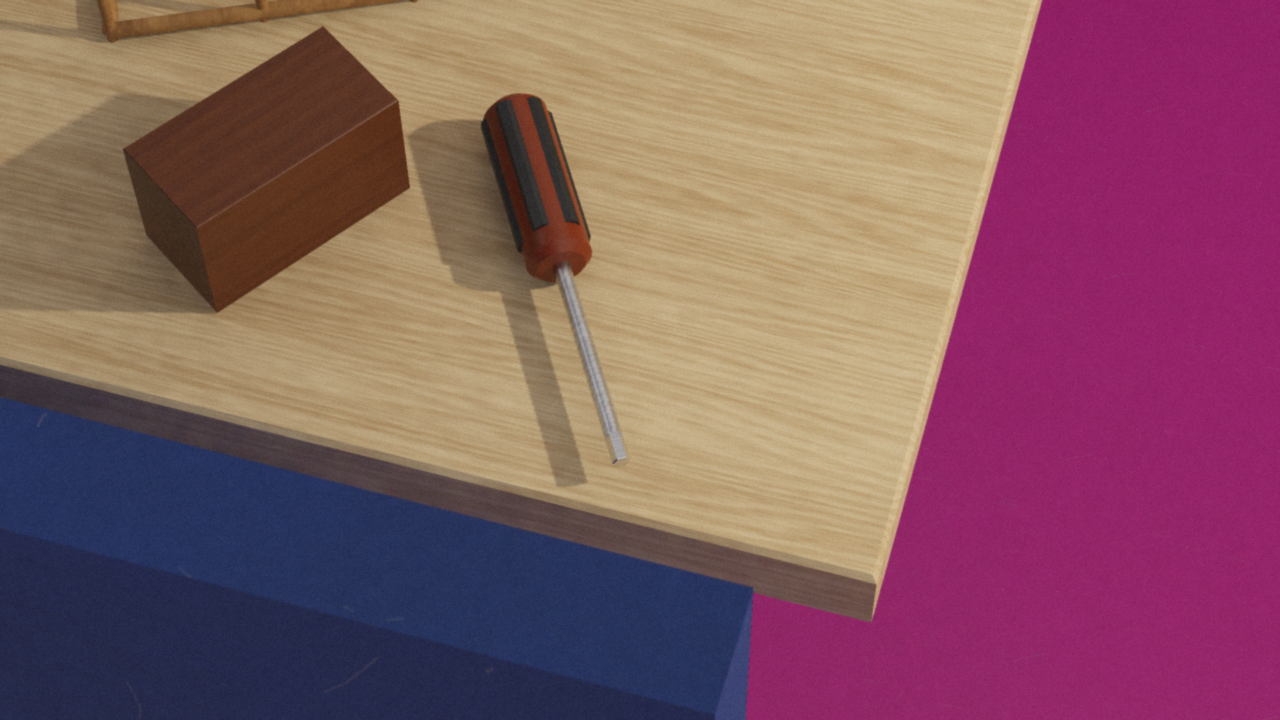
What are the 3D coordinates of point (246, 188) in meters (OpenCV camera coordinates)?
(-0.129, -0.056, 0.866)

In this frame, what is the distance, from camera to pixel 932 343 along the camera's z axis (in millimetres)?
890

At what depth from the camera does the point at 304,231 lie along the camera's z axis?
90.1cm

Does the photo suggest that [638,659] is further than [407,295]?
No

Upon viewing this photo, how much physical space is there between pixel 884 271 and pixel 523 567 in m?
0.553

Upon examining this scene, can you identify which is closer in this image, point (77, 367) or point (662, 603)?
point (662, 603)

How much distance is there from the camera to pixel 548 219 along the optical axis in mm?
890

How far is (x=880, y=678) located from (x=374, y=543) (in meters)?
1.332

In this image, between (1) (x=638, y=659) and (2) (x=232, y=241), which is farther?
(2) (x=232, y=241)

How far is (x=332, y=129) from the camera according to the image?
87.9 centimetres

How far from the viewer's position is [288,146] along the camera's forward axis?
876 millimetres

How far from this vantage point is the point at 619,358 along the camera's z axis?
0.887 meters

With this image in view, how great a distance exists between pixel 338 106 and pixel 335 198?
34 mm

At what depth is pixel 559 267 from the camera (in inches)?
35.02

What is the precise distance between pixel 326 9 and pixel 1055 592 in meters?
0.878

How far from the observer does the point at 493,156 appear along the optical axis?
0.914 metres

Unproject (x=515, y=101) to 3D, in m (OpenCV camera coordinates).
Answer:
(-0.043, -0.090, 0.918)

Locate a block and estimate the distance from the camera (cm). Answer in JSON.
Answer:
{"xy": [269, 168], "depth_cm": 87.1}
